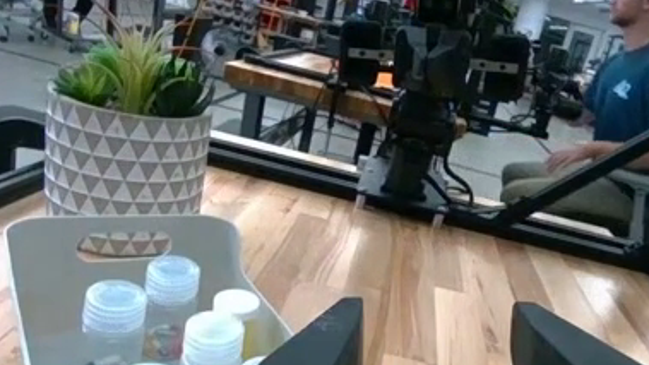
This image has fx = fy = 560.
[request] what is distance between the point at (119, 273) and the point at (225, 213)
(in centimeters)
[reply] 25.7 cm or so.
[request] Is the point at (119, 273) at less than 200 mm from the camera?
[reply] No.
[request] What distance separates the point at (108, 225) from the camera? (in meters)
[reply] Around 0.384 m.
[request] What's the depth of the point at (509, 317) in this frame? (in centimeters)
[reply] 52.2 cm, roughly.
